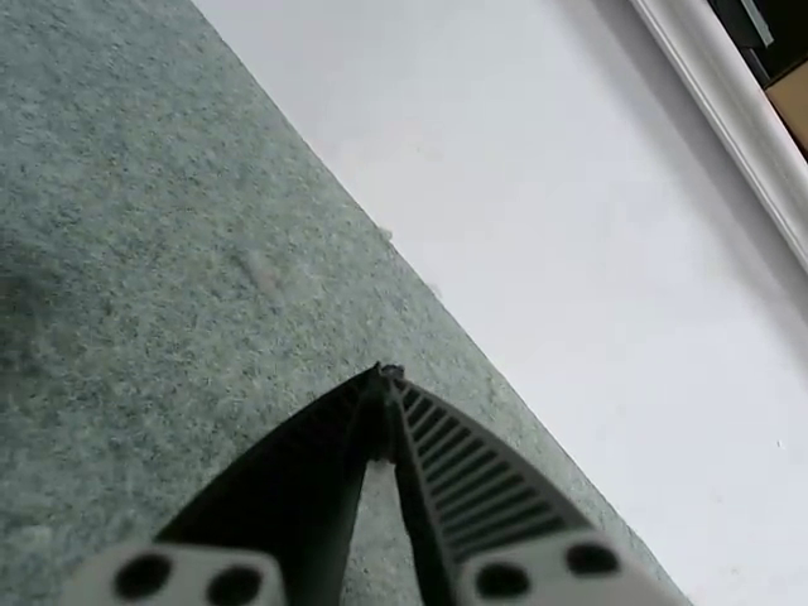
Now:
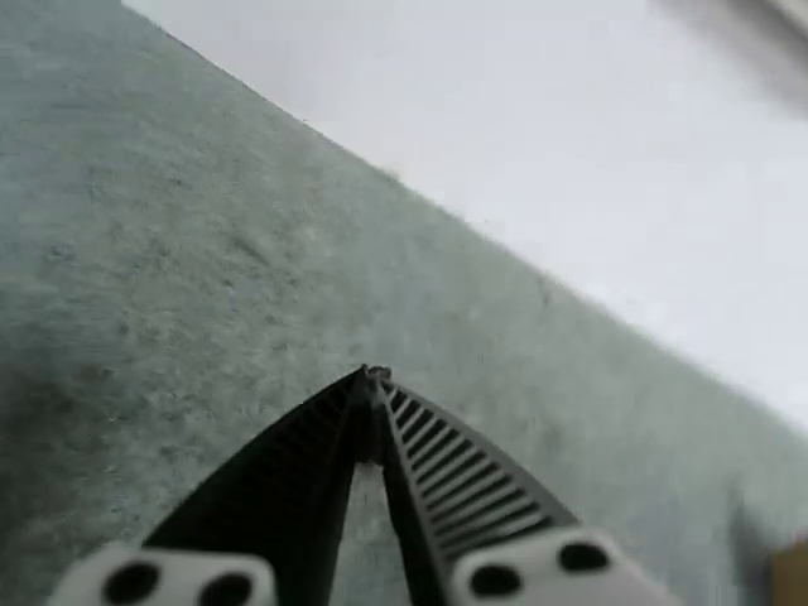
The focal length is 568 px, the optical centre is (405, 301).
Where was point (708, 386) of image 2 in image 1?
[611, 520]
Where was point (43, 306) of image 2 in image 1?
[37, 263]
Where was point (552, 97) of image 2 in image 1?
[551, 218]
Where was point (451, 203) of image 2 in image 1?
[431, 279]
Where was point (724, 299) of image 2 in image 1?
[645, 443]
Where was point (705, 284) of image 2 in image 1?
[633, 424]
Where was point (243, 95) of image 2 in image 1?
[273, 118]
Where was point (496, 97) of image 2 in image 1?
[502, 201]
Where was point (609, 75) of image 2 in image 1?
[605, 215]
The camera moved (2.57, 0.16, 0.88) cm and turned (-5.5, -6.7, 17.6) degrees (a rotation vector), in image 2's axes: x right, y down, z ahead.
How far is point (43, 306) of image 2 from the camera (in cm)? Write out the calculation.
Same point in image 1: (37, 263)
Lens distortion: small
With the camera's turn undone = (37, 263) rotated by (5.5, 6.7, -17.6) degrees = (121, 310)
Shift in x = 121 - 43 = 78 px
Pixels from centre = 121 - 405 = -284 px
Depth = (focal length * move right - pixels from centre * move ahead) / shift = (568 * 2.57 - (-284) * 0.88) / 78 = (1459.76 - (-249.92)) / 78 = 1709.68 / 78 = 21.9 cm
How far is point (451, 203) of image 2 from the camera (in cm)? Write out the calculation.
Same point in image 1: (431, 279)
Lens distortion: small
With the camera's turn undone = (431, 279) rotated by (5.5, 6.7, -17.6) degrees = (481, 207)
Shift in x = 481 - 451 = 30 px
Pixels from centre = 481 - 405 = 76 px
Depth = (focal length * move right - pixels from centre * move ahead) / shift = (568 * 2.57 - 76 * 0.88) / 30 = (1459.76 - 66.88) / 30 = 1392.88 / 30 = 46.4 cm
